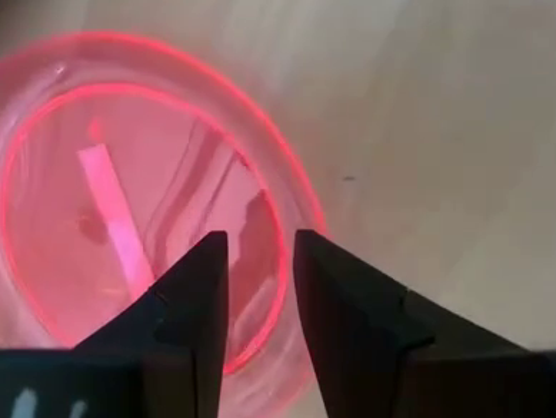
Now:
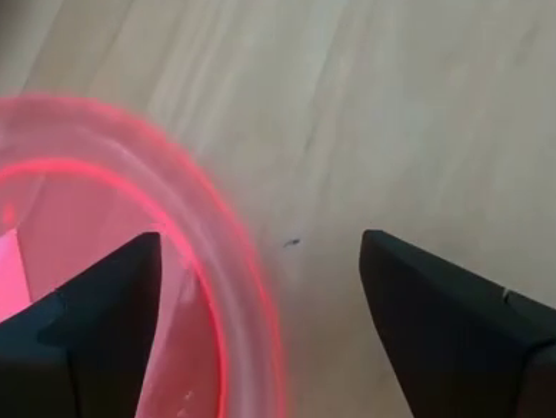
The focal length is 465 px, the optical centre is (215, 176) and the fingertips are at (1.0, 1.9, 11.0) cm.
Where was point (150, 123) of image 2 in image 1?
[213, 63]
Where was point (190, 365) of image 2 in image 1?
[257, 258]
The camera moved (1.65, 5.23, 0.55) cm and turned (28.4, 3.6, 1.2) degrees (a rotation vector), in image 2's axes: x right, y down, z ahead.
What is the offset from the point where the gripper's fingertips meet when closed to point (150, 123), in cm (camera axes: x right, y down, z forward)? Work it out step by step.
Same point in image 1: (213, 63)
Lens distortion: small
With the camera's turn undone = (213, 63) rotated by (-28.4, -3.6, -1.2) degrees = (183, 299)
Disparity in y = 299 - 123 = 176 px
Pixels from centre = 299 - 176 = 123 px
Depth = (focal length * move down - pixels from centre * move ahead) / disparity = (465 * 5.23 - 123 * 0.55) / 176 = (2431.95 - 67.65) / 176 = 2364.3 / 176 = 13.4 cm
Right of the camera = (x - centre x) * depth / focal length = (150 - 215) * 13.4 / 465 = -1.9 cm
Down from the camera = (y - centre y) * depth / focal length = (123 - 176) * 13.4 / 465 = -1.5 cm
Offset = (right, down, depth) - fingertips = (-1.9, -1.5, 13.4) - (1.0, 1.9, 11.0) = (-2.9, -3.4, 2.4) cm
Between the fingers? no
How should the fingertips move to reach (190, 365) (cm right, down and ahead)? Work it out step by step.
Same point in image 1: (257, 258)
Lens distortion: small
With the camera's turn undone = (257, 258) rotated by (-28.4, -3.6, -1.2) degrees = (239, 543)
Disparity in y = 543 - 365 = 178 px
Pixels from centre = 543 - 176 = 367 px
Depth = (focal length * move down - pixels from centre * move ahead) / disparity = (465 * 5.23 - 367 * 0.55) / 178 = (2431.95 - 201.85) / 178 = 2230.1 / 178 = 12.5 cm
Right of the camera = (x - centre x) * depth / focal length = (190 - 215) * 12.5 / 465 = -0.7 cm
Down from the camera = (y - centre y) * depth / focal length = (365 - 176) * 12.5 / 465 = 5.1 cm
Offset = (right, down, depth) - fingertips = (-0.7, 5.1, 12.5) - (1.0, 1.9, 11.0) = (-1.7, 3.2, 1.5) cm
Between the fingers? no
